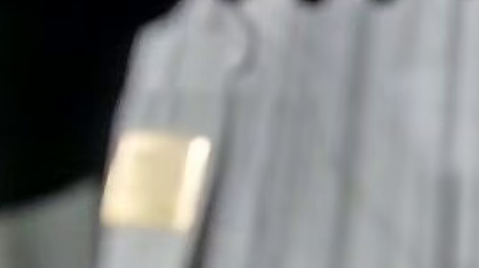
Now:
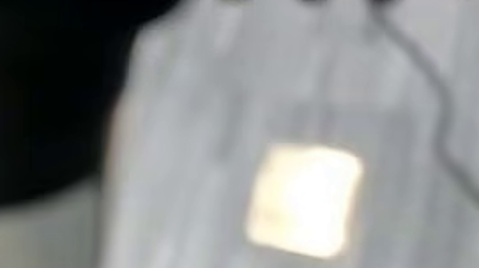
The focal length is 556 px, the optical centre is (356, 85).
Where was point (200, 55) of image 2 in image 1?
hidden
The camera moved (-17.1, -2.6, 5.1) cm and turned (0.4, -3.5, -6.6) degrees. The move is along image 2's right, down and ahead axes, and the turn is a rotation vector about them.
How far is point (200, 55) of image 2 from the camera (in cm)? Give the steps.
Match in image 1: hidden, so can't triangulate
Depth ≈ 76.3 cm
